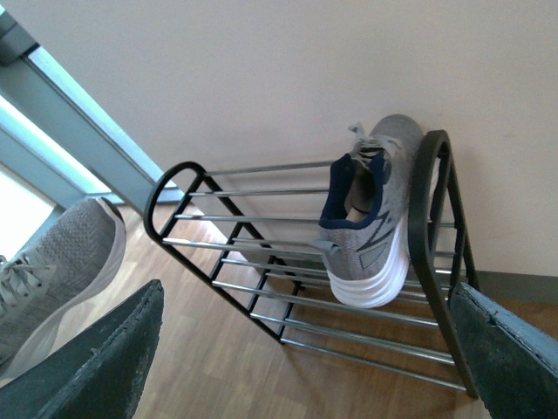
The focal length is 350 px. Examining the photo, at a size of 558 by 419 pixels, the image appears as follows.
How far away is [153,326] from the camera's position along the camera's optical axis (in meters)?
0.090

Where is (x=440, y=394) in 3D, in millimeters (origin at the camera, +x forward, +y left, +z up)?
(731, -343, -383)

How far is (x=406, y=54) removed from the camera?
404mm

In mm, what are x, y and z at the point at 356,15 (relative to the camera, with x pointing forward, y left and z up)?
(389, -87, 224)

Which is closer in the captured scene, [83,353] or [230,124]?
[83,353]

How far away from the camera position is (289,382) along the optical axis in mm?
912

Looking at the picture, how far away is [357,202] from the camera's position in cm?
36.4

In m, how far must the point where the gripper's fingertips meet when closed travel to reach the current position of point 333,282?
0.274

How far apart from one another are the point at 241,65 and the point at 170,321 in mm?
1035

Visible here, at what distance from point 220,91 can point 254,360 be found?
0.769 m

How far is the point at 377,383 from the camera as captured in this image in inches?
31.78

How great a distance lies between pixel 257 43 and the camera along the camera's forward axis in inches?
18.08

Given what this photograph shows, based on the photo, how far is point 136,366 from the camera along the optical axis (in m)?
0.082

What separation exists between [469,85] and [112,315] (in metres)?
0.457

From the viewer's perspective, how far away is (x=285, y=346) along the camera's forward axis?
3.230 ft

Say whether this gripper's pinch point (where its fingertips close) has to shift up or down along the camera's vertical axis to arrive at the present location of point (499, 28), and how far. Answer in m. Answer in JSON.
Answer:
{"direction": "up", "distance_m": 0.212}

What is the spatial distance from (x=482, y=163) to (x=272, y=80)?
0.320 metres

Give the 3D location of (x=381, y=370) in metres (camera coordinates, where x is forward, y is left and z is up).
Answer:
(0.821, -0.243, -0.373)

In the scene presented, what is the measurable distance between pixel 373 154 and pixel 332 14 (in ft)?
0.574

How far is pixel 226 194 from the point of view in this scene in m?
0.653

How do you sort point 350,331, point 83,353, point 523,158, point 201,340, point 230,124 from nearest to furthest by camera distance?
1. point 83,353
2. point 523,158
3. point 230,124
4. point 350,331
5. point 201,340

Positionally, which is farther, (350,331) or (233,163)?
(350,331)

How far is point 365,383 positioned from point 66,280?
2.307 ft

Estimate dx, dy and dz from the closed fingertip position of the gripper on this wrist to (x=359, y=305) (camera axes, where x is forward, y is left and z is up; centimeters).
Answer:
(25.7, -7.5, -7.2)

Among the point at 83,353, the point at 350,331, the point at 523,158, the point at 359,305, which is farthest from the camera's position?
the point at 350,331

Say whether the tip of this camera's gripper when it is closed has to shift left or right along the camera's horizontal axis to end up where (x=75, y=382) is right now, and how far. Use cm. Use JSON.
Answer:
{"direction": "left", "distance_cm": 4.4}

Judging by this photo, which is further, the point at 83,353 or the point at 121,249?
the point at 121,249
